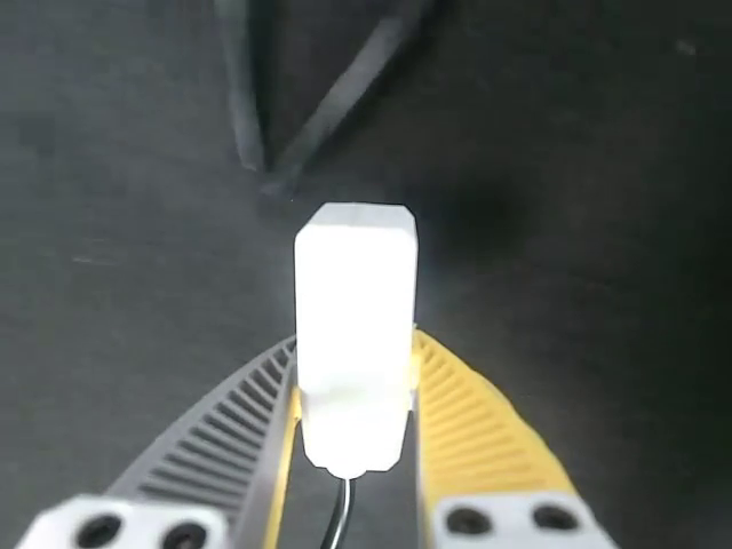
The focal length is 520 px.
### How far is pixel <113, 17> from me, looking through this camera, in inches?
4.6 in

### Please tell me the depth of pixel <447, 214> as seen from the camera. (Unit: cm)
13.1 cm

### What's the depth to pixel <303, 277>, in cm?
9.0 cm

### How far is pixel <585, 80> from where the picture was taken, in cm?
11.8 cm

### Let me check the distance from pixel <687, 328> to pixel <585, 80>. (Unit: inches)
2.9 in

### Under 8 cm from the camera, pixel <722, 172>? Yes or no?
no

